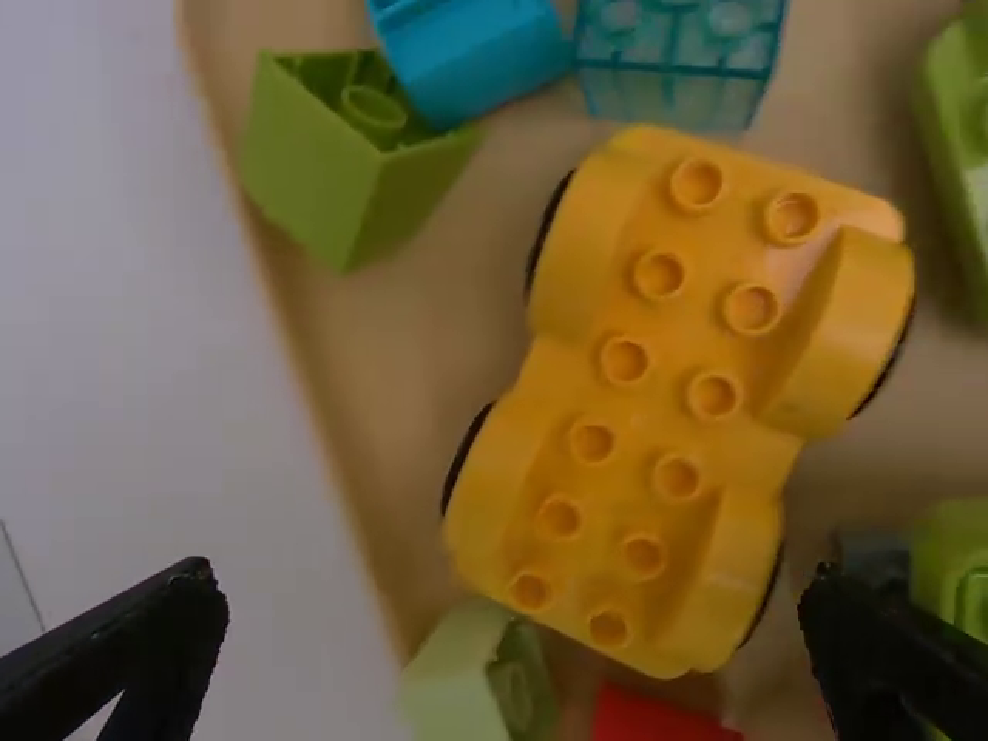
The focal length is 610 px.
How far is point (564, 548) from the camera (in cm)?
11.7
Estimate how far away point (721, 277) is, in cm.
10.3
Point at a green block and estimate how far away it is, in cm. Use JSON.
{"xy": [341, 165], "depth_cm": 11.5}
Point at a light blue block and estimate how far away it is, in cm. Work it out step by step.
Position in the image: (687, 65)
Edge pixels: (576, 66), (774, 66)
Apparent size = 774 - 576 = 198 px
Actual size ~ 3.2 cm
Distance = focal length * actual size / apparent size = 610 * 3.2 / 198 = 9.9 cm
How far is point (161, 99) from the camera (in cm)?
15.8
